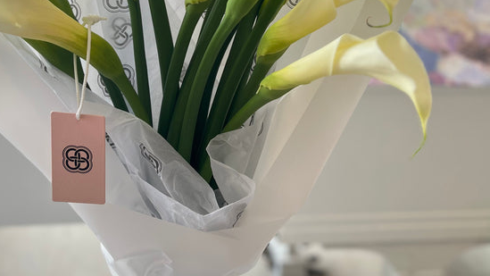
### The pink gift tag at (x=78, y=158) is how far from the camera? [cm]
80.8 centimetres

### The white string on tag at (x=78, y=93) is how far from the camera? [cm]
81.2 centimetres

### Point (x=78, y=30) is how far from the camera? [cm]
79.1 centimetres

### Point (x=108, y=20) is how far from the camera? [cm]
92.6 centimetres

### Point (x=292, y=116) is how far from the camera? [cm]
87.4 centimetres

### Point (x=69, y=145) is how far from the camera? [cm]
80.6 centimetres

